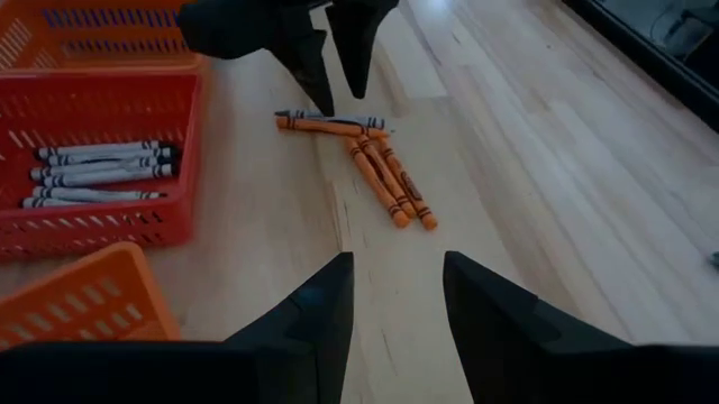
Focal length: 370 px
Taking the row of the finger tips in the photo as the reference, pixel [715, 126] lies above it.
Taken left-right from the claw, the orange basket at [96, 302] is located 13.5 cm left.
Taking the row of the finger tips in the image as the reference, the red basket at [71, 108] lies above it.
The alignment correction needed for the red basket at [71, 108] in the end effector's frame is 20.8 cm left and 3.0 cm up.
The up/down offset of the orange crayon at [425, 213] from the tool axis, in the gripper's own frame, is 4.0 cm down.
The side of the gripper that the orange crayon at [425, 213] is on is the right.
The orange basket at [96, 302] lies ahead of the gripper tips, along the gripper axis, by 4.6 cm.
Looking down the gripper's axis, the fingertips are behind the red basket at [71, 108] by 15.6 cm.
